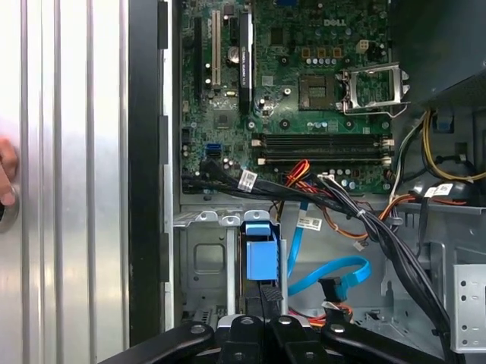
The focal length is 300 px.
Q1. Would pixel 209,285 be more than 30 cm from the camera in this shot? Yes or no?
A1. yes

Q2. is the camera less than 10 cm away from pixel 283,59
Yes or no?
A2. no

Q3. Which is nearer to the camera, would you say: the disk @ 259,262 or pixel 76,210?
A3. the disk @ 259,262

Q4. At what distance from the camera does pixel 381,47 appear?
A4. 34.4 cm

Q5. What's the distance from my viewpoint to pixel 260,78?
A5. 35.0 cm

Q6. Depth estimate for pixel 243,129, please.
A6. 34.7 cm

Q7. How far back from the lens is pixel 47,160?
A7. 36.1 cm

